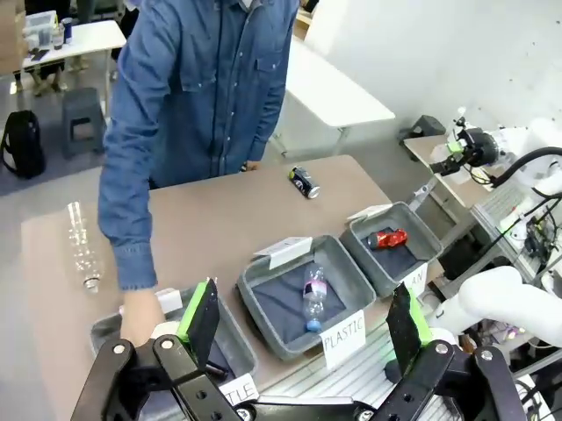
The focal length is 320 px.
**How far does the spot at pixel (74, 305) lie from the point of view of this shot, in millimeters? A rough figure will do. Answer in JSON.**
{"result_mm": 563}

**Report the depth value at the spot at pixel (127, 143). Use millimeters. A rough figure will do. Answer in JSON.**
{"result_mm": 518}

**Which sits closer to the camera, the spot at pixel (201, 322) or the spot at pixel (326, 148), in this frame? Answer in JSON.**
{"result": "spot at pixel (201, 322)"}

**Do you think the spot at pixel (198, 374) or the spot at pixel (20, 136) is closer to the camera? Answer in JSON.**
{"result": "spot at pixel (198, 374)"}

